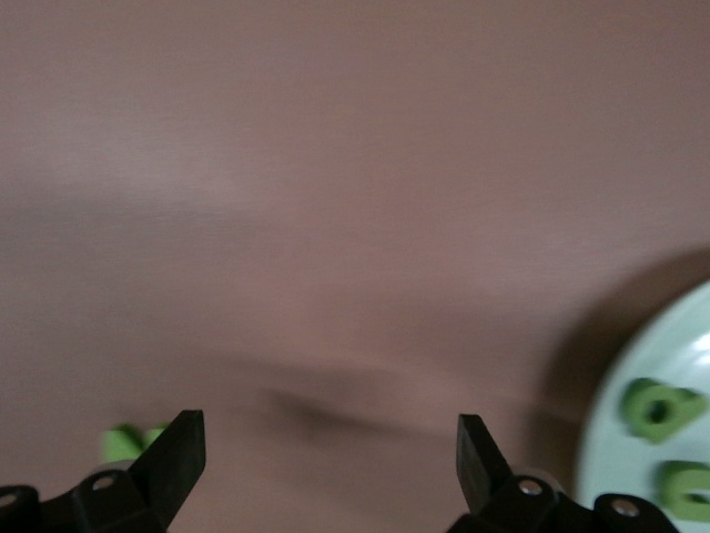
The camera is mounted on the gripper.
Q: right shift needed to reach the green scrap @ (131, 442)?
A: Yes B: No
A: B: No
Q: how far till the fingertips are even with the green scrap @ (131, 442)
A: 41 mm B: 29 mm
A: B: 29 mm
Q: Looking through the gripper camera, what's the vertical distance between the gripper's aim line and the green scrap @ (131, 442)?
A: Down: 19 mm.
